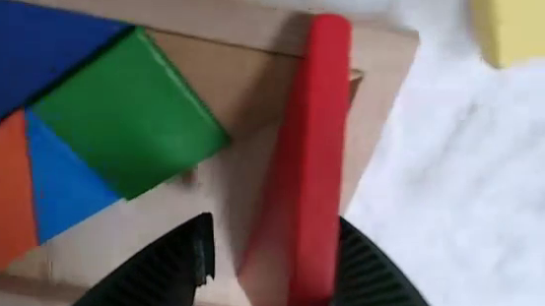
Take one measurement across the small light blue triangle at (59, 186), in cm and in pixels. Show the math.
Real size ~ 3.1 cm
Edge pixels: (27, 131), (79, 221)
Size in pixels = sqrt((79 - 27)**2 + (221 - 131)**2) = 104 px
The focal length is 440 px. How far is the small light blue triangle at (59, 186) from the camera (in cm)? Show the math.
Distance = focal length * real size / size in pixels = 440 * 3.1 / 104 = 13.1 cm
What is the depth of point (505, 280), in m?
0.151
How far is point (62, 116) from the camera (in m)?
0.115
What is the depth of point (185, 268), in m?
0.110
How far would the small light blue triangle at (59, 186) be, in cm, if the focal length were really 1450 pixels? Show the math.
Distance = focal length * real size / size in pixels = 1450 * 3.1 / 104 = 43.2 cm
